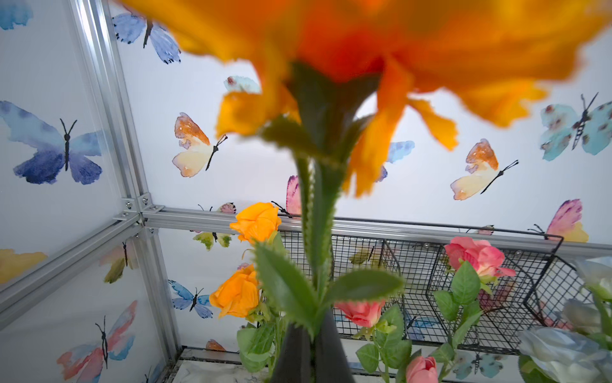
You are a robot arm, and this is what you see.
1. Checking: how far is point 431,242 from my camera right now?
434 millimeters
2. Along the viewing direction, how far away is point 512,137?
384 millimeters
3. Range to point 142,134?
399 millimeters
